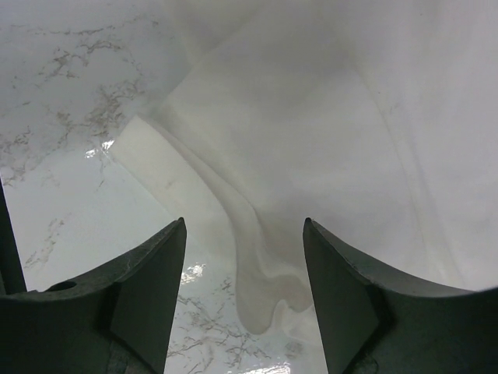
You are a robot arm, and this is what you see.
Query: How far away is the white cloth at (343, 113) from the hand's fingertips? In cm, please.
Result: 10.5
